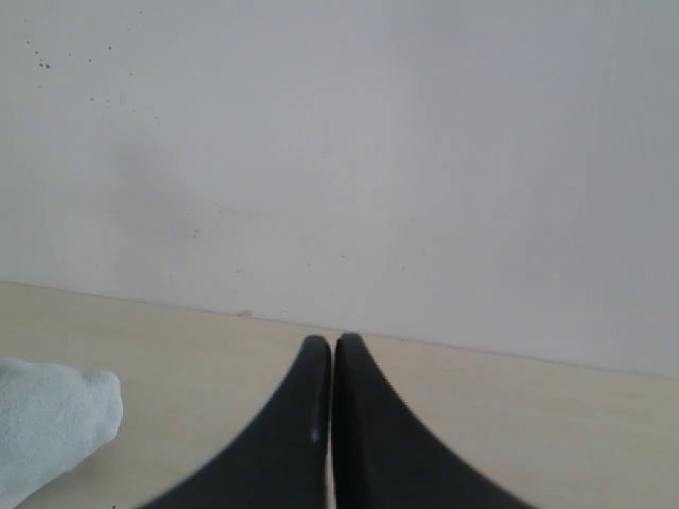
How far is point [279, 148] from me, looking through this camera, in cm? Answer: 65
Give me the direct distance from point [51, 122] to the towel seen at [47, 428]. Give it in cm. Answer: 47
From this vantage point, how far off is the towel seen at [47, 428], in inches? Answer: 14
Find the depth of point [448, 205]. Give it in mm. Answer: 638
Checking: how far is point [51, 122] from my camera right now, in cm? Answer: 70
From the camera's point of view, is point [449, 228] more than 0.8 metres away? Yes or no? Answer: No
